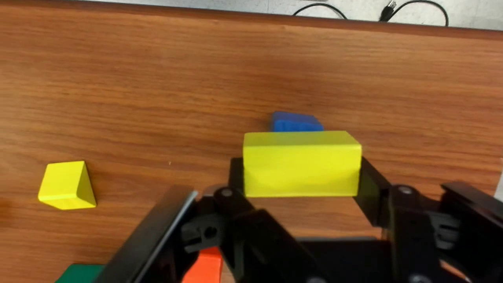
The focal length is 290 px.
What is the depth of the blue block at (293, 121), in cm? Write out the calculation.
Physical size ≈ 3.1 cm
Edges: (271, 121), (319, 121)
Apparent size = 319 - 271 = 48 px
Depth = focal length × physical size / apparent size = 290 × 3.1 / 48 = 18.7 cm
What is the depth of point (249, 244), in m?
0.088
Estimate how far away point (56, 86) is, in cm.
20.9
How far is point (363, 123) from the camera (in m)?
0.204
